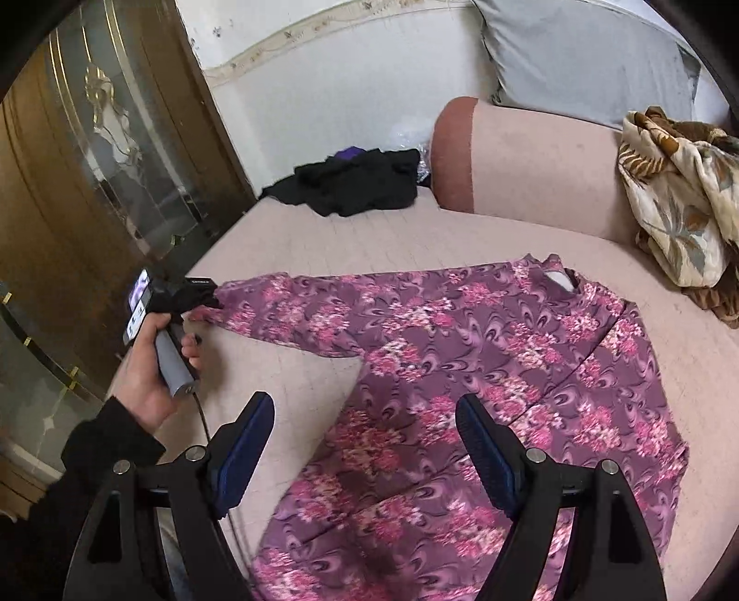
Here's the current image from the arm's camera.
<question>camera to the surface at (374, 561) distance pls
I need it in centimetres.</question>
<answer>About 17.0 centimetres</answer>
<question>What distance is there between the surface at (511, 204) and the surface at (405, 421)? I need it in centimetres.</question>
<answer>About 46.6 centimetres</answer>
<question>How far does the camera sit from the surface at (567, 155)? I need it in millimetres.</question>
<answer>About 369 millimetres</answer>
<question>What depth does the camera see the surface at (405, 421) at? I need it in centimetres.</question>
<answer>About 27.2 centimetres</answer>
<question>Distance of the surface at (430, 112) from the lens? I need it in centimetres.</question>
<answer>About 63.6 centimetres</answer>
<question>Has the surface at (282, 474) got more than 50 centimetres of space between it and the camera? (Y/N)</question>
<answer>N</answer>
